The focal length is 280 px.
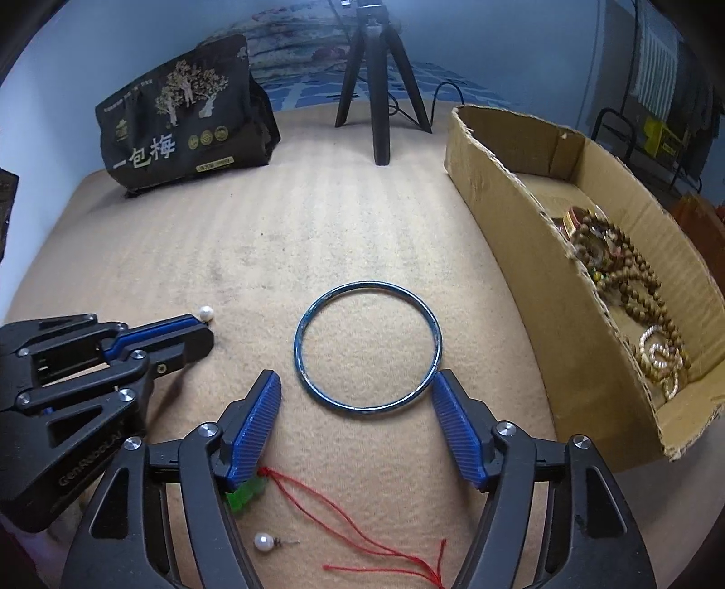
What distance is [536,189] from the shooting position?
7.88 inches

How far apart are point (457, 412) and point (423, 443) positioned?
0.03 metres

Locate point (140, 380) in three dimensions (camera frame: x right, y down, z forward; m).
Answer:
(-0.086, 0.032, 0.083)

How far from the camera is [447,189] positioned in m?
0.21

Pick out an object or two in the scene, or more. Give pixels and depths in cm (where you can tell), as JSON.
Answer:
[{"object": "long cardboard box", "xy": [512, 198], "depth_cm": 11.2}, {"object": "blue bangle", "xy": [367, 345]}, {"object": "green pendant", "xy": [244, 493], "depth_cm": 8.9}, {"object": "pearl bracelet", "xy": [659, 357]}, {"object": "red cord", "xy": [362, 534]}]

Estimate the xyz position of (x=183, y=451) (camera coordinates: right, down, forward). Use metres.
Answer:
(-0.050, 0.043, 0.060)

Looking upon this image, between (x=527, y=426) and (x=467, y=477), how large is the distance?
5.5 centimetres

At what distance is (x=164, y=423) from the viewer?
10.8 centimetres

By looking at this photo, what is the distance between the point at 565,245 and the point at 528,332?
0.06m

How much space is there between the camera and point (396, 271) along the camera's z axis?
157 mm

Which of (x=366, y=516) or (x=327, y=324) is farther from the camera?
(x=327, y=324)

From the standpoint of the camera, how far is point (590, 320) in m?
0.07

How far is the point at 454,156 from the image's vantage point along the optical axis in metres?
0.19

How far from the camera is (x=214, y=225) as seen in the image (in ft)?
0.65

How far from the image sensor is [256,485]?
0.303 ft

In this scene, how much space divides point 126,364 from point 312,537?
0.340 ft

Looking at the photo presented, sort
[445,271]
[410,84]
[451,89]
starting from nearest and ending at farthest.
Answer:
[445,271] < [410,84] < [451,89]

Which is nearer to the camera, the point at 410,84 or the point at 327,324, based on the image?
the point at 327,324
